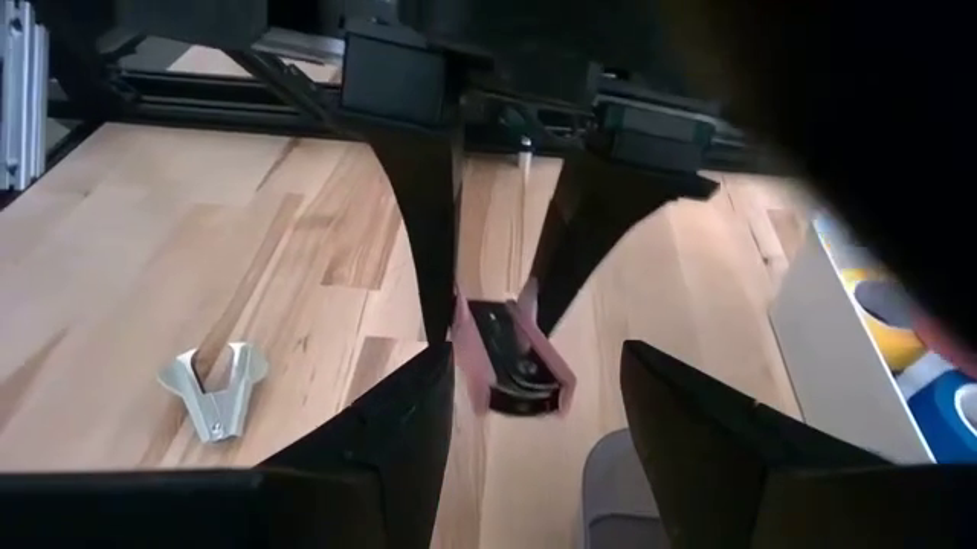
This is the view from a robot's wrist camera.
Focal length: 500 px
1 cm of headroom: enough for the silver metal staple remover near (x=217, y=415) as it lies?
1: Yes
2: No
2
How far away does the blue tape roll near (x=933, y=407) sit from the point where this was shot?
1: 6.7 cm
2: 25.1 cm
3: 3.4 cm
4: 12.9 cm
2
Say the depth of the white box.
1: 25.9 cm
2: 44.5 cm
1
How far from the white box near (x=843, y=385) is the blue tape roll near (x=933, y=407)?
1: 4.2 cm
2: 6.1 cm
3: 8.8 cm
1
